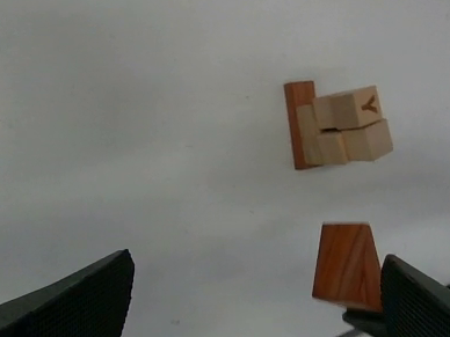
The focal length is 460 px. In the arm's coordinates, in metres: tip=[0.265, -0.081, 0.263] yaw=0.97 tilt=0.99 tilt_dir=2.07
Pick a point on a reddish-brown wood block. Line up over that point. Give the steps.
Reddish-brown wood block: at (348, 265)
Where the gripper would land: (84, 214)
Error right in the picture ≈ 0.090 m
Error up in the picture ≈ -0.017 m
Picture right, in the arm's axes = (cos(yaw), sin(yaw)) = (cos(0.97), sin(0.97)) = (0.565, 0.825)
Picture up, in the arm's axes = (-sin(yaw), cos(yaw)) = (-0.825, 0.565)
Move = error right * picture right + error up * picture up = 0.090 * (0.565, 0.825) + (-0.017) * (-0.825, 0.565) = (0.065, 0.065) m
Target = tip + move = (0.265, -0.081) + (0.065, 0.065) = (0.330, -0.016) m
Length of the move = sqrt(0.065^2 + 0.065^2) = 0.092 m
Already lined up (within 0.02 m)? 0.092 >= 0.02, so no
